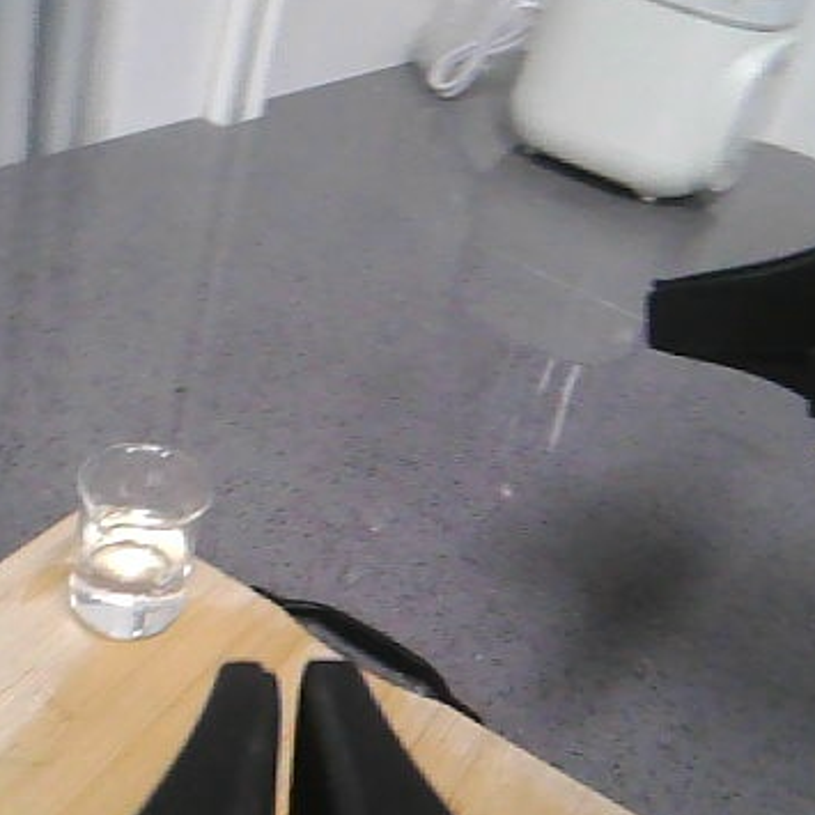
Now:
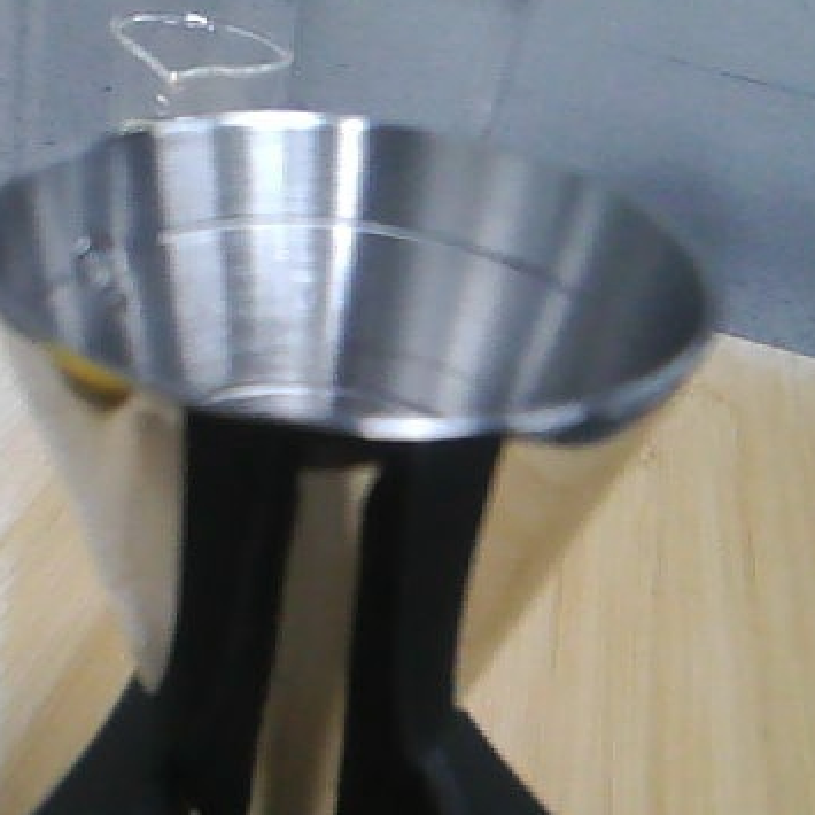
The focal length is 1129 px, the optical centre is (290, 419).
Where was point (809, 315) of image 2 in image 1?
[684, 721]
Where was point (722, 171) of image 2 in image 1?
[713, 524]
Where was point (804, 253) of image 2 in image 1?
[731, 642]
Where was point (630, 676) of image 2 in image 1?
out of view
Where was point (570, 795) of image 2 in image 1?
out of view
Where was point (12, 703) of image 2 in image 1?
out of view
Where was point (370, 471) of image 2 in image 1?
out of view
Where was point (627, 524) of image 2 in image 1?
out of view
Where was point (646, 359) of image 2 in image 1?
out of view
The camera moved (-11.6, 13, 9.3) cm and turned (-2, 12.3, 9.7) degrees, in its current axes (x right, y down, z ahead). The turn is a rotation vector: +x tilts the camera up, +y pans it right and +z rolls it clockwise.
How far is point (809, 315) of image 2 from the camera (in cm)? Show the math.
Same point in image 1: (684, 721)
Lens distortion: small
Without the rotation = (684, 721) rotated by (2, -12.3, -9.7) degrees = (465, 618)
Disparity in x = 465 - 809 = -344 px
Pixels from centre = 465 - 290 = 175 px
Depth = (focal length * move right - pixels from centre * move ahead) / disparity = (1129 * (-11.6) - 175 * 9.3) / (-344) = (-13096.4 - 1627.5) / (-344) = -14723.9 / (-344) = 42.8 cm
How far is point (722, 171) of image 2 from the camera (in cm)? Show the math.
Same point in image 1: (713, 524)
Lens distortion: small
Without the rotation = (713, 524) rotated by (2, -12.3, -9.7) degrees = (462, 431)
Disparity in x = 462 - 722 = -260 px
Pixels from centre = 462 - 290 = 172 px
Depth = (focal length * move right - pixels from centre * move ahead) / disparity = (1129 * (-11.6) - 172 * 9.3) / (-260) = (-13096.4 - 1599.6) / (-260) = -14696 / (-260) = 56.5 cm
